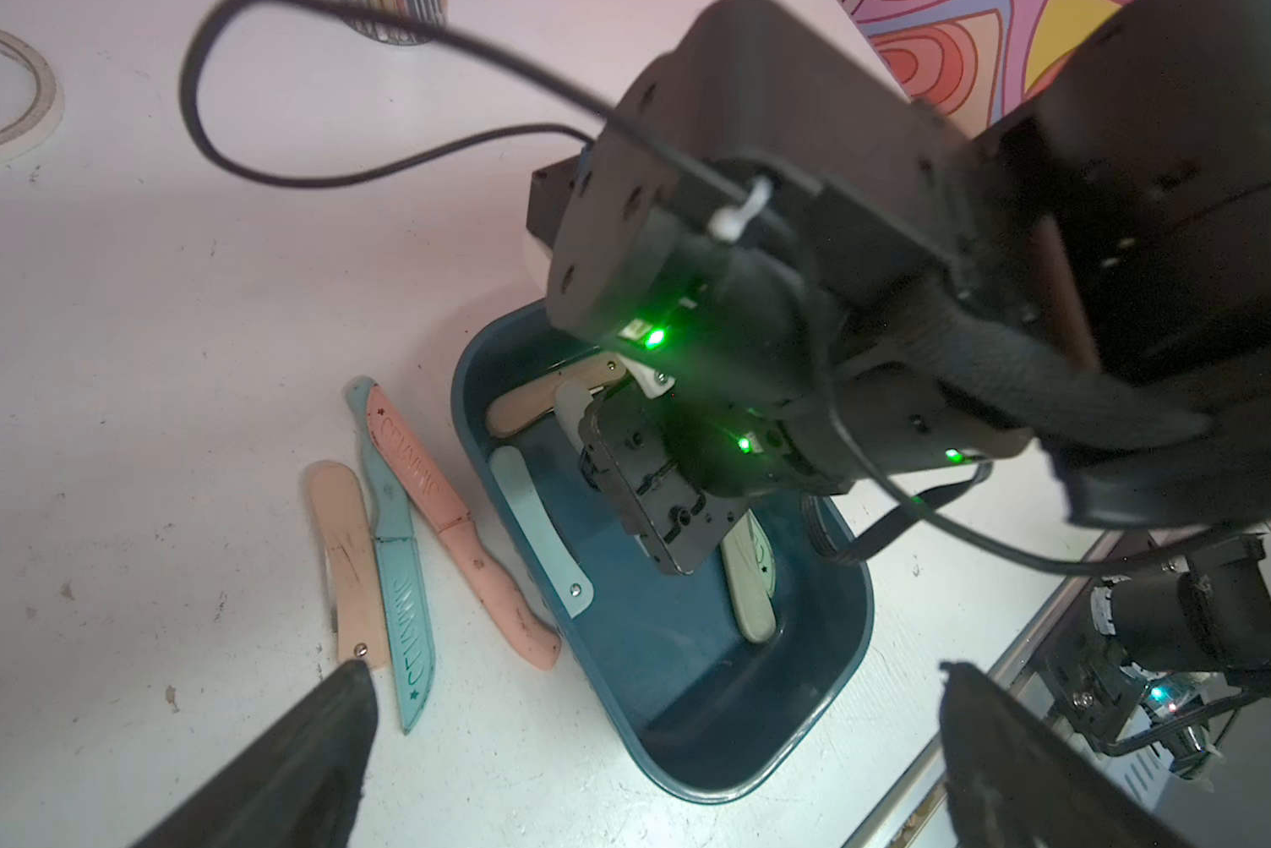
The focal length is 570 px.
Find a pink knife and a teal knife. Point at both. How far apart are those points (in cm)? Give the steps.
Pink knife: at (531, 639), depth ≈ 29.2 cm
Teal knife: at (390, 533), depth ≈ 28.7 cm
Difference across the image ≈ 8.8 cm
Depth difference = 29.2 - 28.7 = 0.5 cm
Straight-line distance = √(difference across the image² + depth difference²) = √(8.8² + 0.5²) = 8.8 cm
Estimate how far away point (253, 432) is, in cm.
29.1
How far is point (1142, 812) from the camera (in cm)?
6.4
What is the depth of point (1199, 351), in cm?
9.5
